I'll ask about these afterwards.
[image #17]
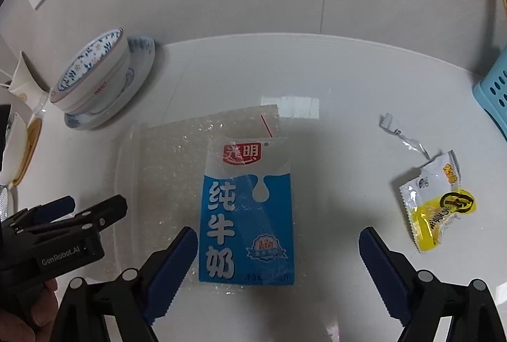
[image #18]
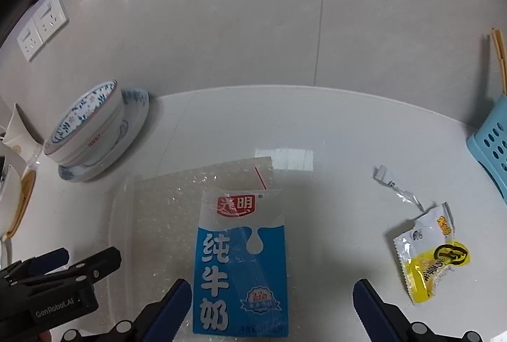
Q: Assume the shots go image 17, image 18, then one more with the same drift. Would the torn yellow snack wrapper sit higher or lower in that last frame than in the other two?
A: lower
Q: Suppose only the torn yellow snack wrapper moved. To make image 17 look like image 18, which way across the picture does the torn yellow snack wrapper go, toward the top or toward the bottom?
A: toward the bottom
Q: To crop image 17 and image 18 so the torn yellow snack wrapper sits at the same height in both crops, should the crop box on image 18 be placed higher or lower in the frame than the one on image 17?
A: lower
